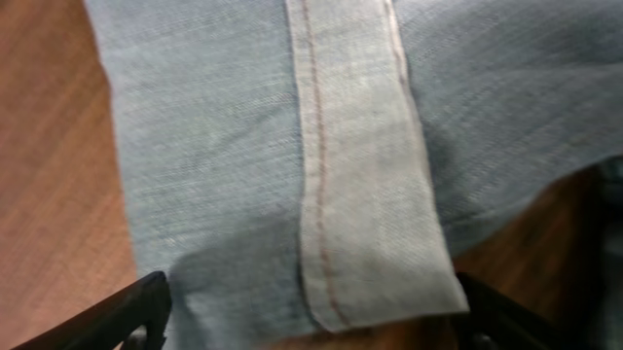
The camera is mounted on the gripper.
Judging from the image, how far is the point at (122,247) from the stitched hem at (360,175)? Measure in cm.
About 10.9 centimeters
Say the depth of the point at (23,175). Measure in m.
About 0.156 meters
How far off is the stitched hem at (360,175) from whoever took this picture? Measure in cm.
About 10.0 centimeters
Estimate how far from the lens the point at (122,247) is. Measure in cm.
About 13.6 centimeters
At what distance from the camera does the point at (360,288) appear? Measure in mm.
About 92 millimeters
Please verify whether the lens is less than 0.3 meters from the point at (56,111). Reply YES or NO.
YES
